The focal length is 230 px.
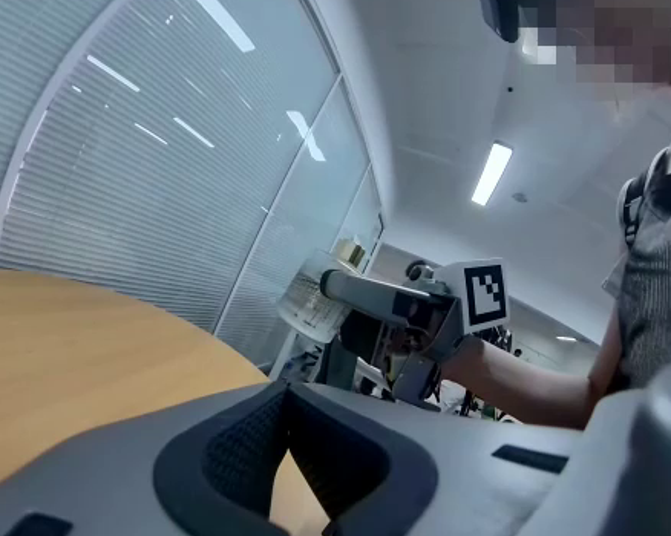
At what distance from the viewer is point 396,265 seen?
4.721 metres

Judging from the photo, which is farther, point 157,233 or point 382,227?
point 382,227

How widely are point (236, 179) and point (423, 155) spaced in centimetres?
320.7

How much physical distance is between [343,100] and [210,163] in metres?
1.169

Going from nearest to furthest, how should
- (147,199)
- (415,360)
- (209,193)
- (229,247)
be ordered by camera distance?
(415,360) → (147,199) → (209,193) → (229,247)

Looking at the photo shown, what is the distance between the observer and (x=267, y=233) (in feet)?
4.288

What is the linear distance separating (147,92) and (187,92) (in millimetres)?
151

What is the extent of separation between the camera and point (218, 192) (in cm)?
89.9

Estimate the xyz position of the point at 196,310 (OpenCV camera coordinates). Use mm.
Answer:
(-705, 221, 1038)

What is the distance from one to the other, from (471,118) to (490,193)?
0.918 metres

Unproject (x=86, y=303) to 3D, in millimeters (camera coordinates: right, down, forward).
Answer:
(-671, 100, 406)

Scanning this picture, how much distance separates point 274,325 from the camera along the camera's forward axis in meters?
1.861

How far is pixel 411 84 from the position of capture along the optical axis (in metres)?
2.307

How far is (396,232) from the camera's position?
418.8cm

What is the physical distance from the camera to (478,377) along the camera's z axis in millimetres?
227

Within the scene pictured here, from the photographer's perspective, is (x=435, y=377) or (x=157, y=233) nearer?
(x=435, y=377)

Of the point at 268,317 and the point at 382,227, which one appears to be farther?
the point at 382,227

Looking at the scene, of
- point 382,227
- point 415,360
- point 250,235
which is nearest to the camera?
point 415,360

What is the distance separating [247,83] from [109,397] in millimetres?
1160

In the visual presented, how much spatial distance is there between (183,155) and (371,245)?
3256 mm

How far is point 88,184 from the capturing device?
424mm

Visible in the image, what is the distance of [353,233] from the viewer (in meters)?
2.707

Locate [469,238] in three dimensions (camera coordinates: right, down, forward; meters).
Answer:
(2.375, -0.521, 3.946)
